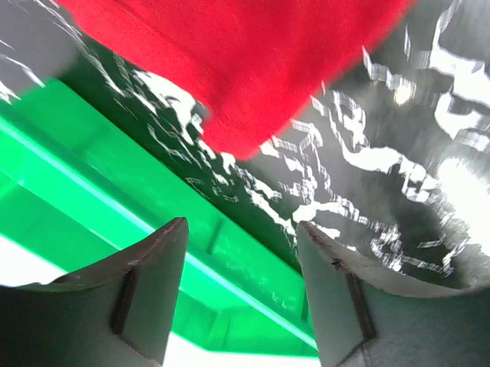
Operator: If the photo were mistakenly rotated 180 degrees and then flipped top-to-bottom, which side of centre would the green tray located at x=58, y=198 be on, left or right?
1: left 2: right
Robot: 2
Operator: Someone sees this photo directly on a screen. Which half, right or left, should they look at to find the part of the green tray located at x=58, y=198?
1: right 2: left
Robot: 2
